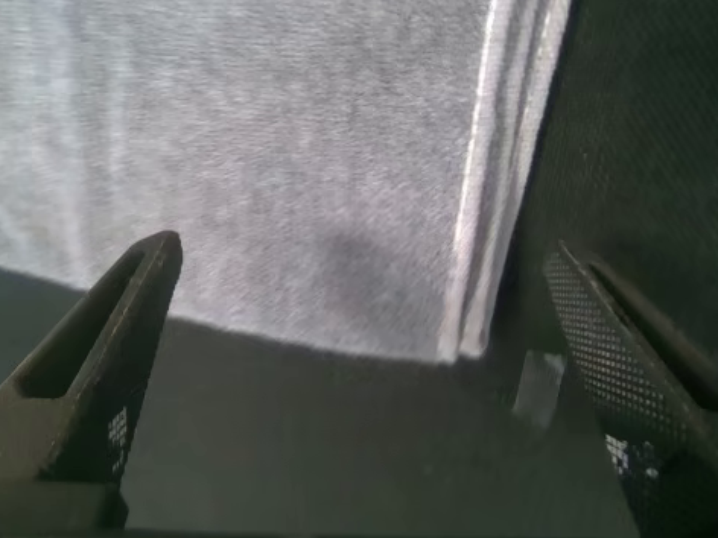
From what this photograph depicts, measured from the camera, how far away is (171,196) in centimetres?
18.8

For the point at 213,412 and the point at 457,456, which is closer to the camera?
the point at 457,456

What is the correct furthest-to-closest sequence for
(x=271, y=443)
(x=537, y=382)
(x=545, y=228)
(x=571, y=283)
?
(x=271, y=443), (x=537, y=382), (x=545, y=228), (x=571, y=283)

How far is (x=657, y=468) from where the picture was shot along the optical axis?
8.6 centimetres

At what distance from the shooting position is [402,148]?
6.32 inches

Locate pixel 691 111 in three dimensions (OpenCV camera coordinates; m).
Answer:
(0.092, -0.044, 0.144)

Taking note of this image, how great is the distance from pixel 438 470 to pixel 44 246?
20.2 cm

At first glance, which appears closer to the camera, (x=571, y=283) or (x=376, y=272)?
(x=571, y=283)

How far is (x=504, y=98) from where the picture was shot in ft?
0.490

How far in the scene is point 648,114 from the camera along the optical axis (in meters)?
0.147

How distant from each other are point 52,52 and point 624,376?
0.212 metres

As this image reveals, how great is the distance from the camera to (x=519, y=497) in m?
0.207

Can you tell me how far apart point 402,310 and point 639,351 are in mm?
94

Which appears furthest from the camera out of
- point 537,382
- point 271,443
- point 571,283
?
point 271,443

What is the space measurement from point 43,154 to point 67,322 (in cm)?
14.7

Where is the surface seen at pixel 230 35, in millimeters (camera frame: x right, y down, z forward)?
(-43, -77, 160)

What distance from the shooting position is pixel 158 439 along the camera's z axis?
0.257 meters

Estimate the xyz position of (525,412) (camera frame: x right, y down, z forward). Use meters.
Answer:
(0.063, 0.055, 0.192)

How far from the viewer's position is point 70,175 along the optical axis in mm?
197

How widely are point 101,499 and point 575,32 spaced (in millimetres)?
158

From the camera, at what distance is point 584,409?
0.185 metres

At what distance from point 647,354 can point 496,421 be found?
114 mm

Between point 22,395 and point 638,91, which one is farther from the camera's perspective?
point 638,91
